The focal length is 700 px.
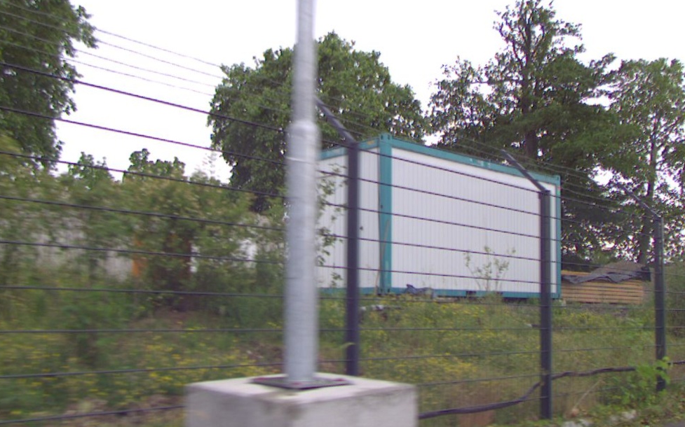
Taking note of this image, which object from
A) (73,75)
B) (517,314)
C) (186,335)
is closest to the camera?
(73,75)

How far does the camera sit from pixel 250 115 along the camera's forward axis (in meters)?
4.08

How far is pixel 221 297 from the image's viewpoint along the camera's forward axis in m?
8.44

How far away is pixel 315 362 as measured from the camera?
7542 millimetres

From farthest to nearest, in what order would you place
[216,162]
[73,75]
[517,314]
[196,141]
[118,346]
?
[517,314], [216,162], [118,346], [196,141], [73,75]

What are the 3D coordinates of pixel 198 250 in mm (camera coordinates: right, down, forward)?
(-4436, 1128, 21152)

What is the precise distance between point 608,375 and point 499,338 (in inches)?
52.4

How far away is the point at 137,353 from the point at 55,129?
135 feet

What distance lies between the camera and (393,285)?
12.5 meters

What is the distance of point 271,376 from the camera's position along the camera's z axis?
720cm

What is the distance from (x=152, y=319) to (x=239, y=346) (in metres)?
1.05

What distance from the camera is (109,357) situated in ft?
18.0

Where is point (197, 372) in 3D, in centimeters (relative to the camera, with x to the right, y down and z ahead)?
(-127, 133, 594)

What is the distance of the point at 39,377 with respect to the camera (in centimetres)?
501

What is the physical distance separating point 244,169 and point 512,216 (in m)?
43.5

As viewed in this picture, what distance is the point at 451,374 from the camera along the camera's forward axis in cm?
676

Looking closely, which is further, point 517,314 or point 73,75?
point 517,314

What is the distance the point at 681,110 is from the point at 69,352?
2438 inches

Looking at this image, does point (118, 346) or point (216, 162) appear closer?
point (118, 346)

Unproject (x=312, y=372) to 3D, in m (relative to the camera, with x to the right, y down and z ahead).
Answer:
(-0.33, 1.67, 7.46)

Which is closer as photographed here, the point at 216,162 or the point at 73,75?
the point at 73,75

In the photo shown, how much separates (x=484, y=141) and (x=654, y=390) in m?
53.8

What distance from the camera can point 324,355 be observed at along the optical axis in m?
7.49
